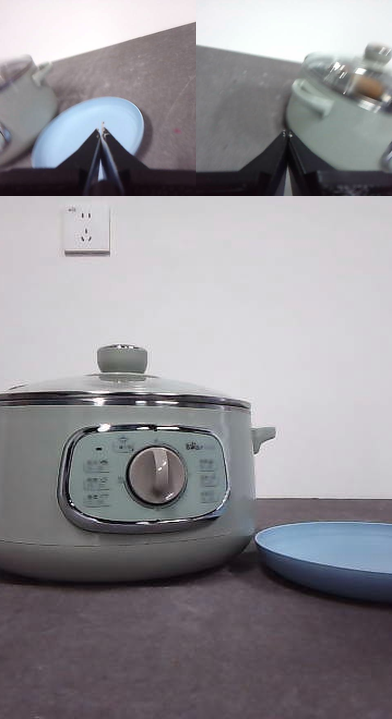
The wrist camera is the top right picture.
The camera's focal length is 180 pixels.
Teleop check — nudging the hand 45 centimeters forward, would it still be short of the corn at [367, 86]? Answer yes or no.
No.
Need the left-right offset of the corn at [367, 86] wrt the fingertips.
Right 0.17 meters.
